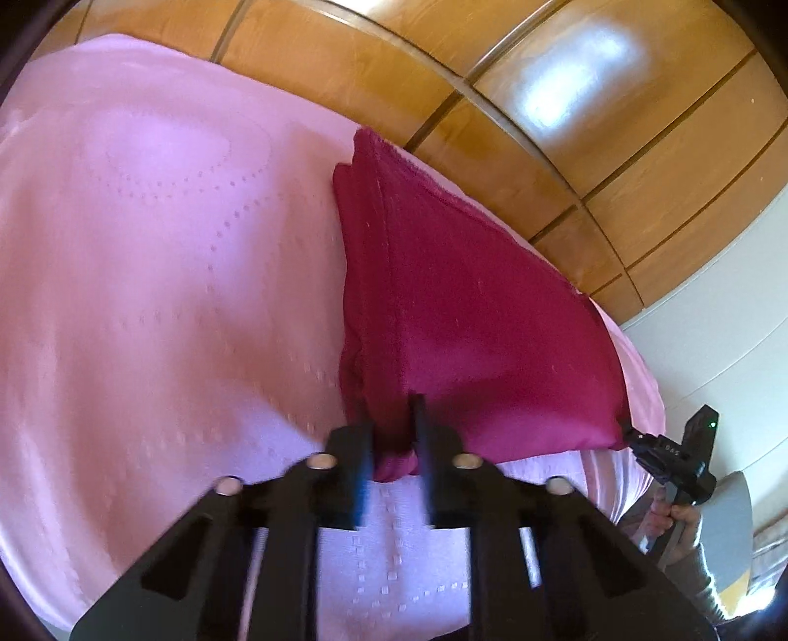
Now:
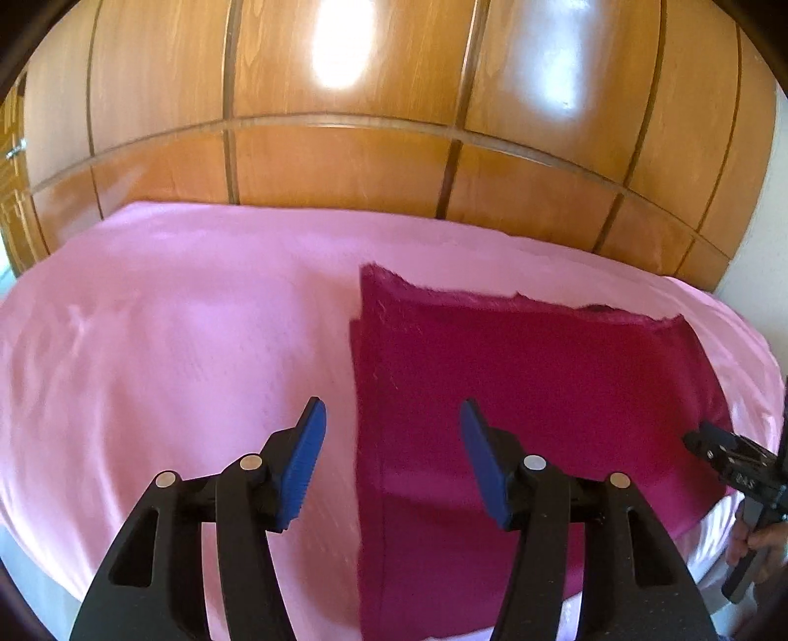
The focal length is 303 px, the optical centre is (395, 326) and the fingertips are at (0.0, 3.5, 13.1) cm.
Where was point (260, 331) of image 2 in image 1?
[227, 165]
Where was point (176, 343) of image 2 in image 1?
[119, 152]
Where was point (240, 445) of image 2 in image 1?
[171, 287]
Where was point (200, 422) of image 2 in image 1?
[120, 246]
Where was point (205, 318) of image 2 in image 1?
[163, 136]
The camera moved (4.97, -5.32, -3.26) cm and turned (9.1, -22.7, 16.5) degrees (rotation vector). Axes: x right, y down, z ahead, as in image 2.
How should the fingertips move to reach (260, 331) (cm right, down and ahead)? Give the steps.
In image 1: (227, 165)
Lens distortion: too large to triangulate
Depth ~ 23.2 cm
Right of the camera ~ -11.1 cm
Down from the camera ~ 0.4 cm
Offset = (right, down, depth) - fingertips = (-11.1, 0.4, 23.2) - (0.0, 3.5, 13.1) = (-11.1, -3.1, 10.1) cm
Between the fingers? no
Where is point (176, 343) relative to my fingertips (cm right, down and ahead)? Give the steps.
In image 1: (119, 152)
Lens distortion: too large to triangulate
Depth ~ 20.6 cm
Right of the camera ~ -18.4 cm
Down from the camera ~ 1.4 cm
Offset = (right, down, depth) - fingertips = (-18.4, 1.4, 20.6) - (0.0, 3.5, 13.1) = (-18.4, -2.1, 7.5) cm
Between the fingers? no
